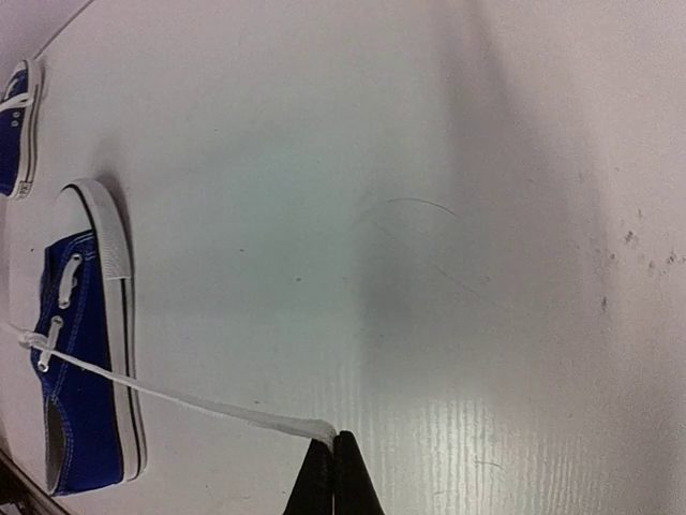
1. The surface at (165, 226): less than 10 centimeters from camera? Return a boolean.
false
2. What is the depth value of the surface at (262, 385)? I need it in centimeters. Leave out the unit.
20
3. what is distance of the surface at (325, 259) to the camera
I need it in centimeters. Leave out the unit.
19
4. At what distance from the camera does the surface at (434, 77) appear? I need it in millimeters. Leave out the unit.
176
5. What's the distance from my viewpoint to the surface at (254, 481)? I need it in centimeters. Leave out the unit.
20
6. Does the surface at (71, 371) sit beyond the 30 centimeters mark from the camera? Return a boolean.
false
